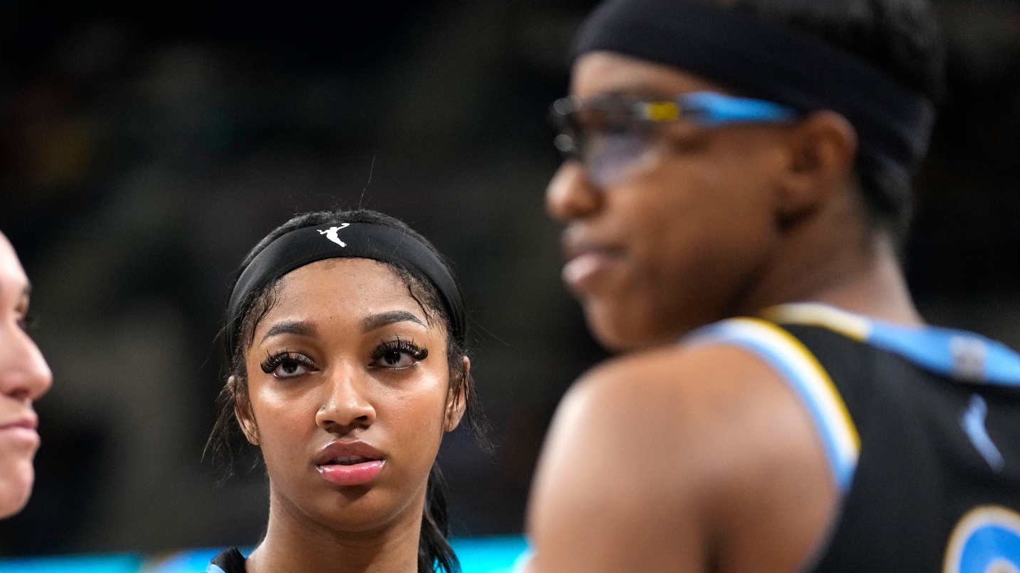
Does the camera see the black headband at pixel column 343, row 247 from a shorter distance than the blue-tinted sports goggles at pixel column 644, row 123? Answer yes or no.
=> no
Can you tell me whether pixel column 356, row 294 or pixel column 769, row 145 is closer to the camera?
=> pixel column 769, row 145
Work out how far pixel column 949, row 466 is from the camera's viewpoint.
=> 114.5 cm
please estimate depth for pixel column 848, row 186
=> 118.9 cm
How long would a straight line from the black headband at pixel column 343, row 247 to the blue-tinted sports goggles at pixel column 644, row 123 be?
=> 59.9 cm
